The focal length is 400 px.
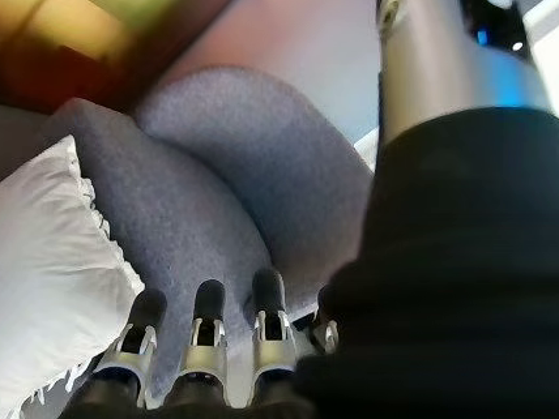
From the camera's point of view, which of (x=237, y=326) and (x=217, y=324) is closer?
(x=217, y=324)

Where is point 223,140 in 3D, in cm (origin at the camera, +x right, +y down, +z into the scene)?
(-16.9, -21.1, 120.1)

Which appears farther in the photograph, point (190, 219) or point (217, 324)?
point (190, 219)

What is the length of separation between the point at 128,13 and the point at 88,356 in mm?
1120

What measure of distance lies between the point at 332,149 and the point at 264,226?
0.33 meters

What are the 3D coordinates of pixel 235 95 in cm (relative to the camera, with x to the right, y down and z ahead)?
(-12.4, -32.4, 112.2)

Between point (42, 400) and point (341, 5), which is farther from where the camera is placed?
point (341, 5)

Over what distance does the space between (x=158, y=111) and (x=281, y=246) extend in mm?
531

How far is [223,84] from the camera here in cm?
106.9

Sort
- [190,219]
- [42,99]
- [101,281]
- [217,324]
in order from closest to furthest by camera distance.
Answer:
[217,324] → [101,281] → [190,219] → [42,99]

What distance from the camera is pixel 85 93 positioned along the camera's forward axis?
1.45 m

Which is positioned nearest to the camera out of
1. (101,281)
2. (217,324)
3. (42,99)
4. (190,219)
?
(217,324)

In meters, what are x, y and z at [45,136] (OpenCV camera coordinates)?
(-0.509, -0.159, 0.825)

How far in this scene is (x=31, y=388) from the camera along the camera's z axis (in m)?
0.65

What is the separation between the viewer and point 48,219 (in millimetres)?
634

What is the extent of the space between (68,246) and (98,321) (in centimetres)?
13.2

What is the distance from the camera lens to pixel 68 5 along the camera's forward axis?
1109mm

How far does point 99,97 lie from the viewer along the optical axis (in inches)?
60.31

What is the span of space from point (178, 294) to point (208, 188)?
1.426ft

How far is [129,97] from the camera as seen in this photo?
5.447ft

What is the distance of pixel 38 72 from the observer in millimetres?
1237

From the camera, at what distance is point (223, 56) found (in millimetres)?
1569

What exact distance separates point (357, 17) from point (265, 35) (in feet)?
1.10
